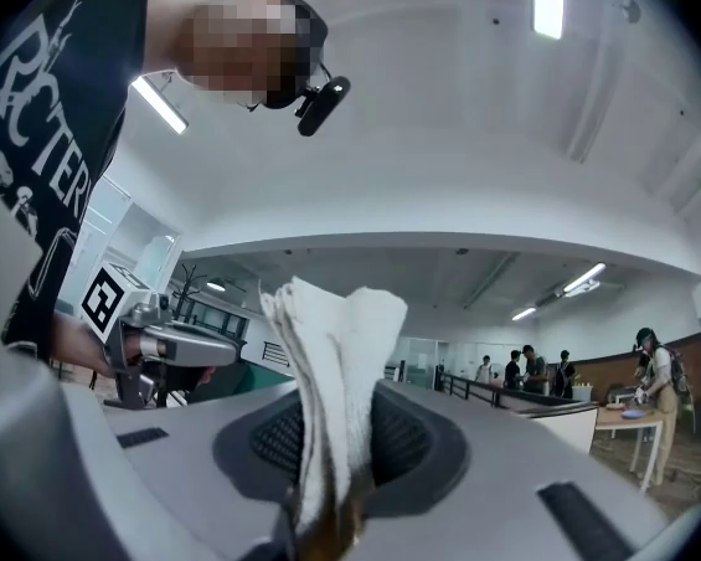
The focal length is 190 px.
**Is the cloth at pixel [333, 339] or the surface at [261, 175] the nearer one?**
the cloth at pixel [333, 339]

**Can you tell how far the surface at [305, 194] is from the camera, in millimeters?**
1770 mm

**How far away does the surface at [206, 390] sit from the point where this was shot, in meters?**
1.003 m

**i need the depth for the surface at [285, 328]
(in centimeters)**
9.4 cm

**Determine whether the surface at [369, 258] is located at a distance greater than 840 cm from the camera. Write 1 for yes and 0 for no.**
0

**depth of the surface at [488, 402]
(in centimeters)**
203.4 cm

